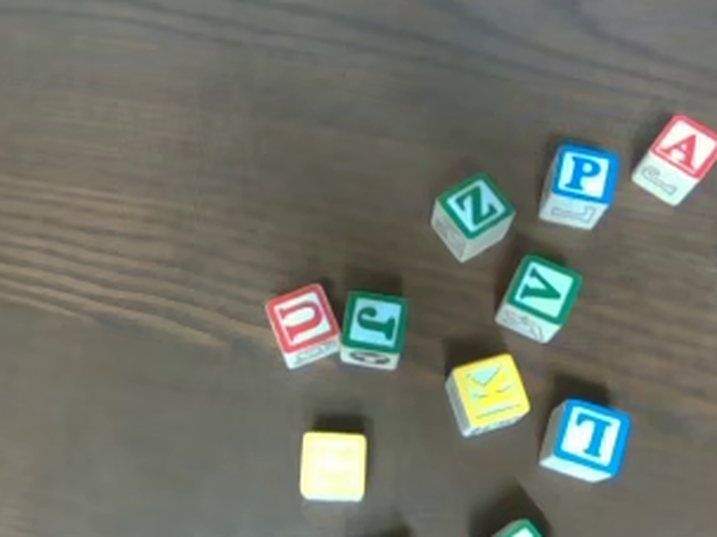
> Which way, left or right, should the view swing so the shot moves off the blue-lettered cube at (588, 434) and onto the yellow block at (330, 448)?
left
> When the wrist drifts left in the image from above the yellow block at (330, 448), is it going away from or toward the blue-lettered cube at (588, 434)?
away from
